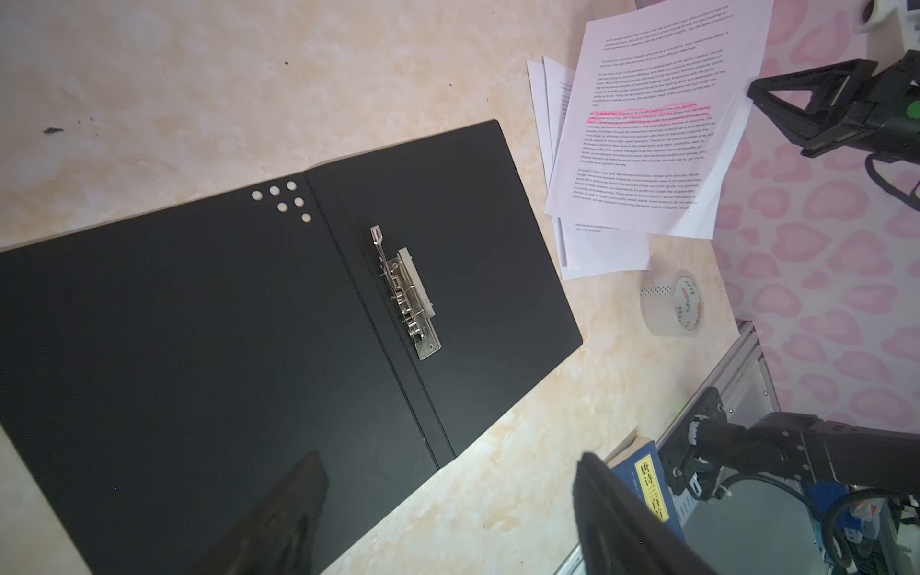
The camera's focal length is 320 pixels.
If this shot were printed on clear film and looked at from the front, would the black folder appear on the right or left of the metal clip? Left
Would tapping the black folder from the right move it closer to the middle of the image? No
